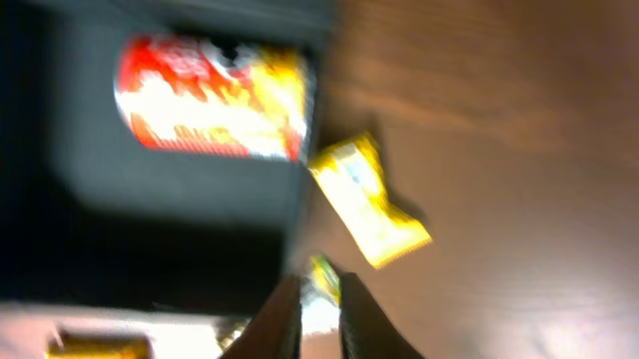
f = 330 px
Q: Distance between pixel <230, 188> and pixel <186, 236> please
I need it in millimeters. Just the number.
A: 54
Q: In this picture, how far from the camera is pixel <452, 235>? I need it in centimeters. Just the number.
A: 29.2
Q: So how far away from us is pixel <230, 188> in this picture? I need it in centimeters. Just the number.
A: 26.0
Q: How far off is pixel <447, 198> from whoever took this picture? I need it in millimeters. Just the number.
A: 284
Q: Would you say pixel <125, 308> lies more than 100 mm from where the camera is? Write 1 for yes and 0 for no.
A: 1
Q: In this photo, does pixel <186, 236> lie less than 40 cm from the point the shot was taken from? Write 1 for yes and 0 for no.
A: 1
